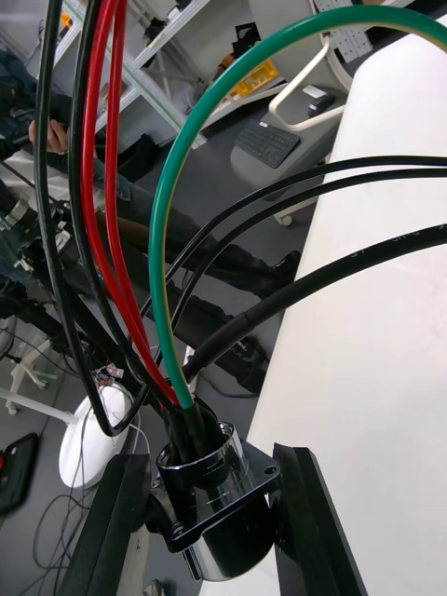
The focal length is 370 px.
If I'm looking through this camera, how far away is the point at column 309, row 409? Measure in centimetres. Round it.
41
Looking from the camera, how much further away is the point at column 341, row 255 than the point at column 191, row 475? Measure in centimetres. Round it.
41
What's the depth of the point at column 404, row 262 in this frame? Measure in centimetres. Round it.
43
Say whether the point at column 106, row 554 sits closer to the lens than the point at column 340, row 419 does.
yep
